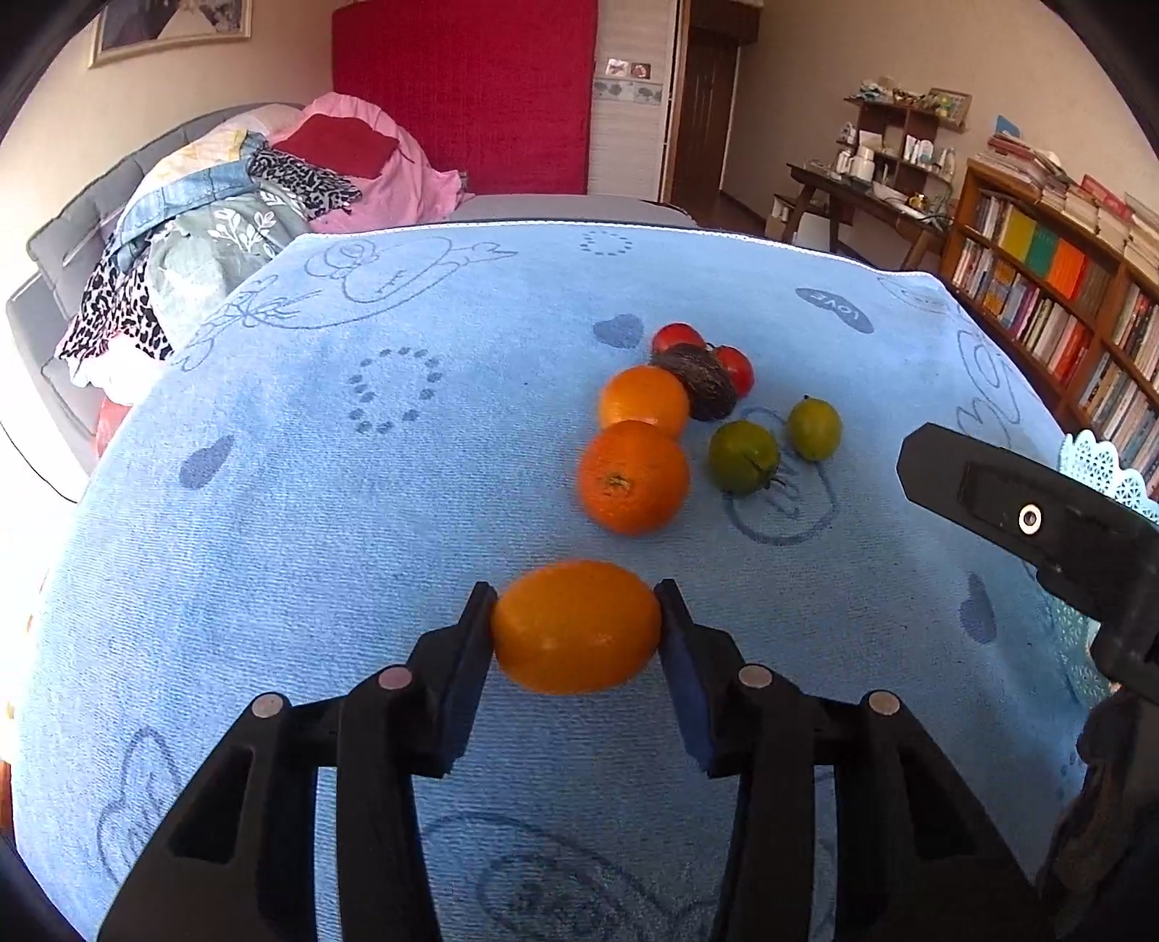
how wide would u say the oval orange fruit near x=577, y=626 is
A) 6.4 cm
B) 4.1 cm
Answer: B) 4.1 cm
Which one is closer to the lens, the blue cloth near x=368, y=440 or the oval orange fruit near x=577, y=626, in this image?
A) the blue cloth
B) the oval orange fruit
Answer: B) the oval orange fruit
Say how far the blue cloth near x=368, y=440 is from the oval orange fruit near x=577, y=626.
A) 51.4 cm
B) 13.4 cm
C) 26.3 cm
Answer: B) 13.4 cm
